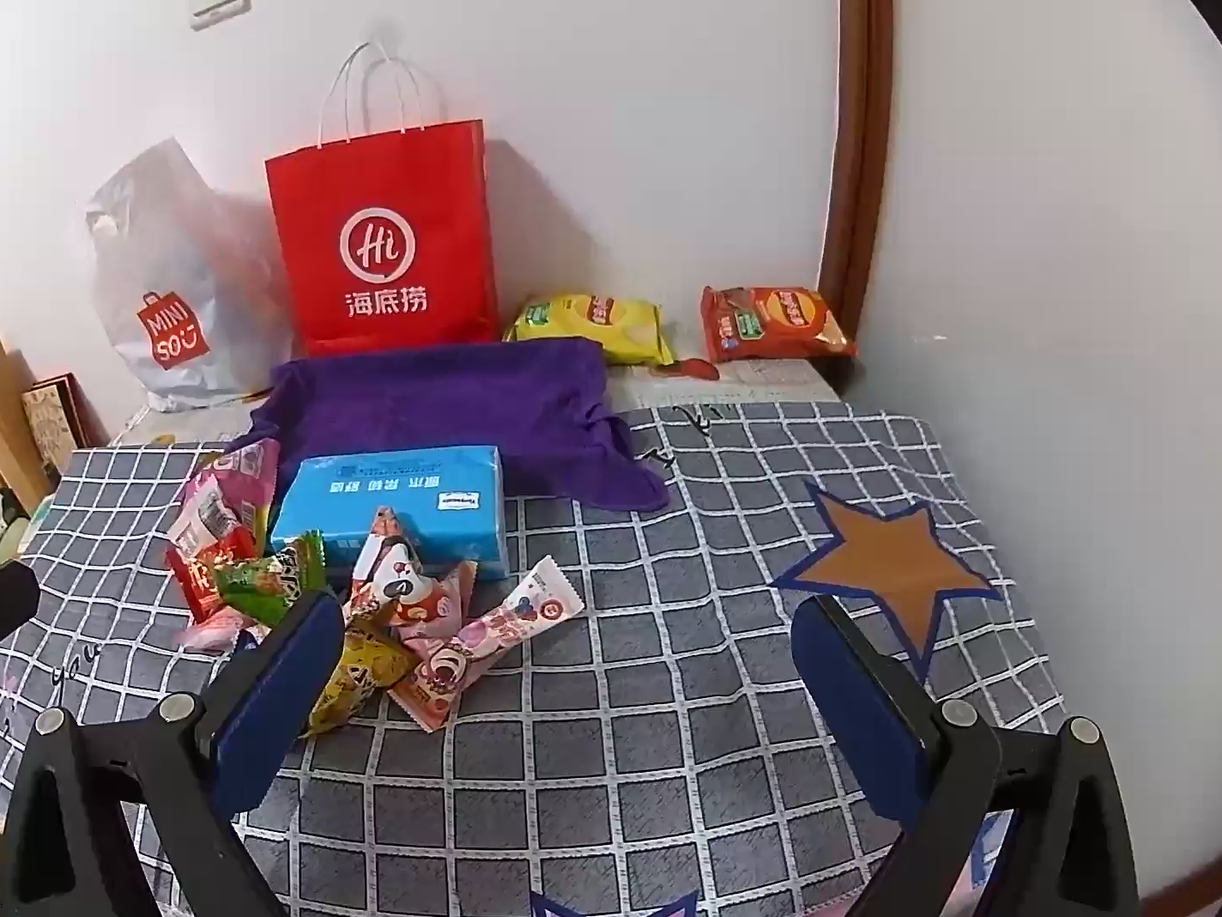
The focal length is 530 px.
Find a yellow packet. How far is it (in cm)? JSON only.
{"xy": [626, 326], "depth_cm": 59.7}
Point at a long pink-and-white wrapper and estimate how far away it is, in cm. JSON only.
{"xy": [546, 598], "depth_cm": 30.1}
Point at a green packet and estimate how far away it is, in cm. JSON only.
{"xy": [264, 586], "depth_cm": 25.9}
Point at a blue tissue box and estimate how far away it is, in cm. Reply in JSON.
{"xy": [445, 497], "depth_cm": 33.3}
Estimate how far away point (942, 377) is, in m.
0.489
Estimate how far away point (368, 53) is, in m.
0.456
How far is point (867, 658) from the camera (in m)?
0.075
